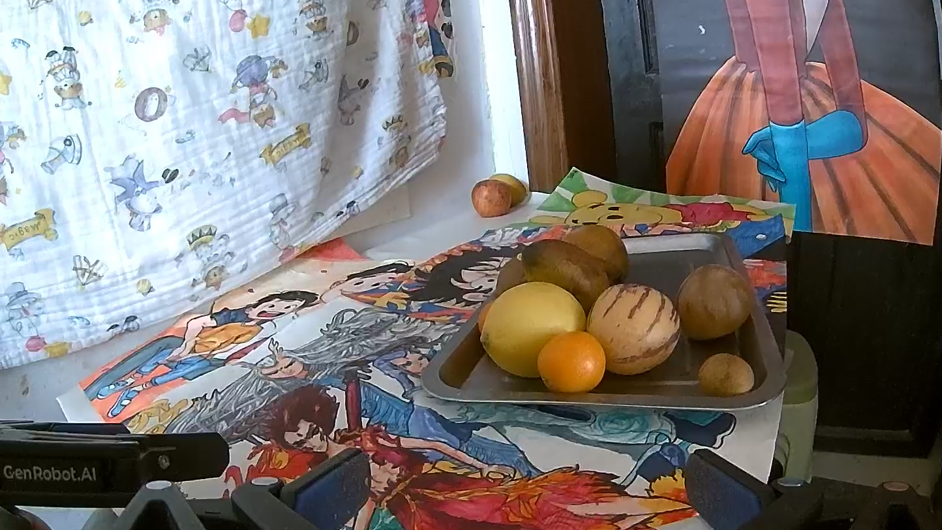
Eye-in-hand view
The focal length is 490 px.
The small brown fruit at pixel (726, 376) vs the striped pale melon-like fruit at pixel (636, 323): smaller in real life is the small brown fruit.
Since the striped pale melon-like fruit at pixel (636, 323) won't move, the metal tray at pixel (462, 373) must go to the right in the image to meet it.
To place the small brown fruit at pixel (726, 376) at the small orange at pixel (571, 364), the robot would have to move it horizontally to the left in the image.
